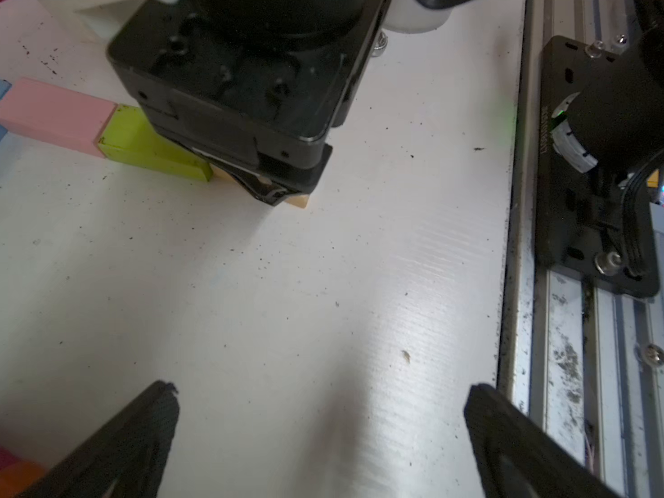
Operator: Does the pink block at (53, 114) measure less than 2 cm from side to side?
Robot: No
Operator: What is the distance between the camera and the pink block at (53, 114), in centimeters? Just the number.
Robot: 17.2
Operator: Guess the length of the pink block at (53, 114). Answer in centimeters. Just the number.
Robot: 6.1
